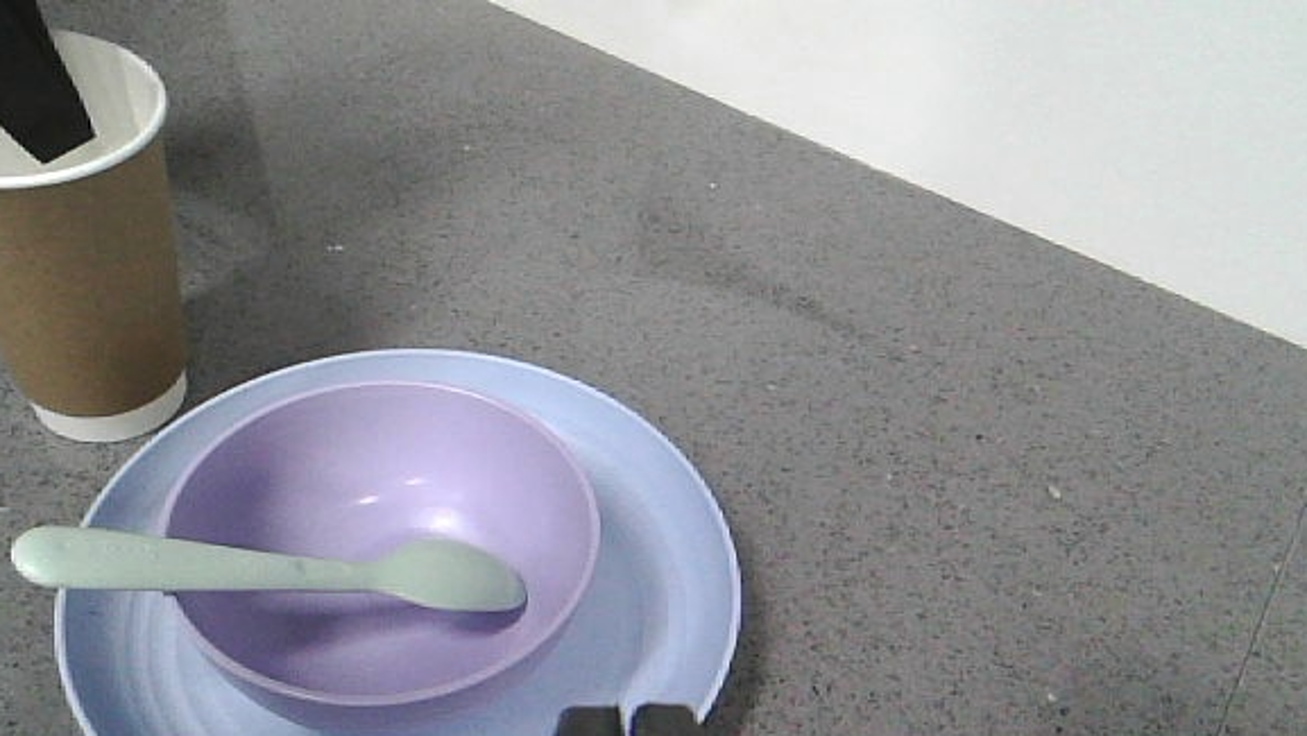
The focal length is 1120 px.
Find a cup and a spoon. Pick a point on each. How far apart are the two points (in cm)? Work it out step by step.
Cup: at (55, 247), depth ≈ 36.5 cm
Spoon: at (447, 576), depth ≈ 36.7 cm
Gap in the image plane ≈ 16.4 cm
Depth gap = 36.7 - 36.5 = 0.2 cm
Straight-line distance = √(gap in the image plane² + depth gap²) = √(16.4² + 0.2²) = 16.4 cm
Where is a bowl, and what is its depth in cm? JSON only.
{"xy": [347, 469], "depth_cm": 40.3}
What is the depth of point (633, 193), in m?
0.598
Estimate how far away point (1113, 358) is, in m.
0.543
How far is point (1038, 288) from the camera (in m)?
0.578
